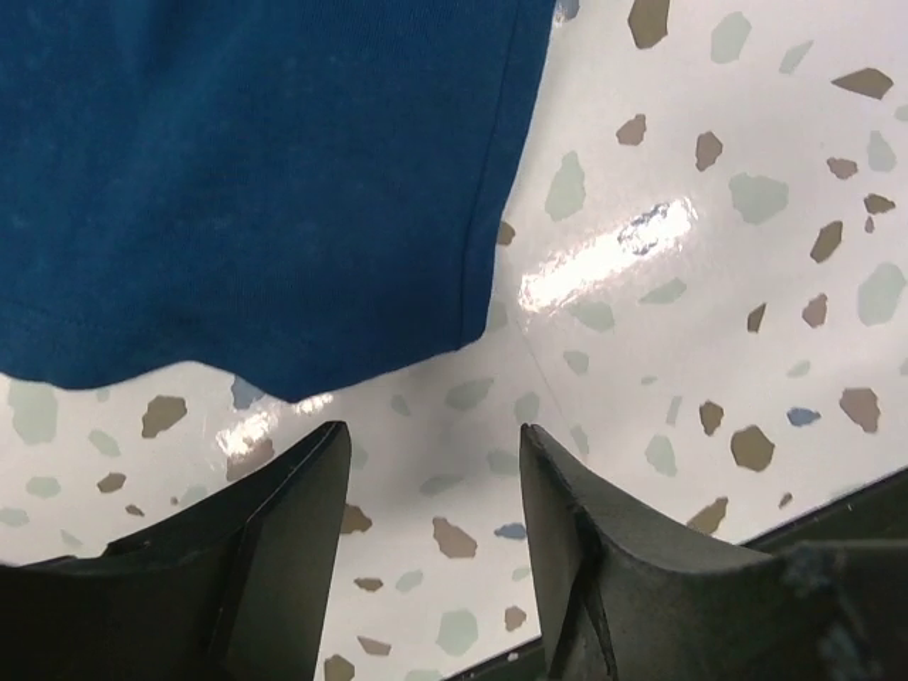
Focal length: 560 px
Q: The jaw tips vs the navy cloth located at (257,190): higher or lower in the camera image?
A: The jaw tips are lower in the camera image.
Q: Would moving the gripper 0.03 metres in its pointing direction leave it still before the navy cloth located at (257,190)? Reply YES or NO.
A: YES
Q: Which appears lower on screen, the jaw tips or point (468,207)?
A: In the photo, the jaw tips appear lower than point (468,207).
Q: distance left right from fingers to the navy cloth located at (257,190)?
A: 52 millimetres to the left to line up with the navy cloth located at (257,190).
